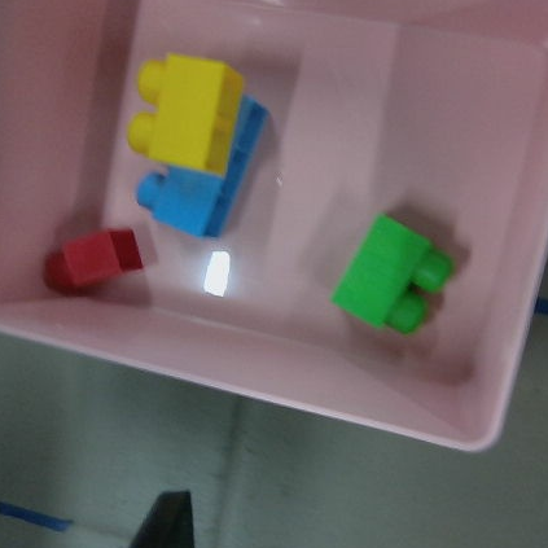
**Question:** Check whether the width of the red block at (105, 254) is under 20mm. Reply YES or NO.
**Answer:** NO

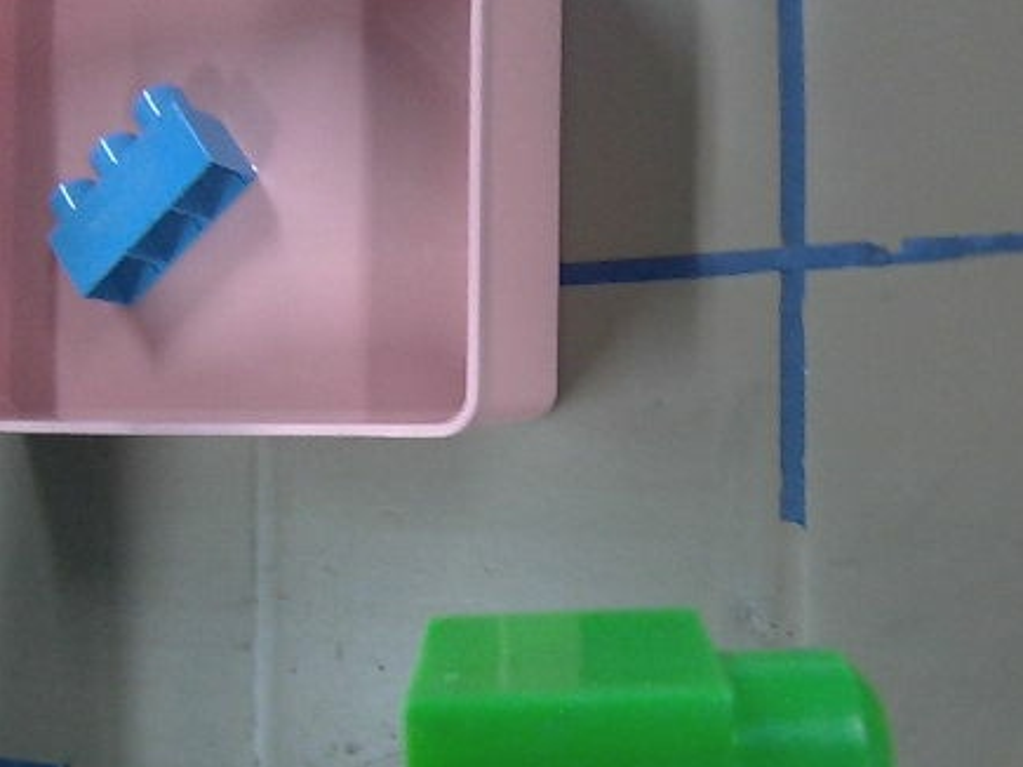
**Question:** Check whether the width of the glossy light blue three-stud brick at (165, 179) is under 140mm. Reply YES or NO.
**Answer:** YES

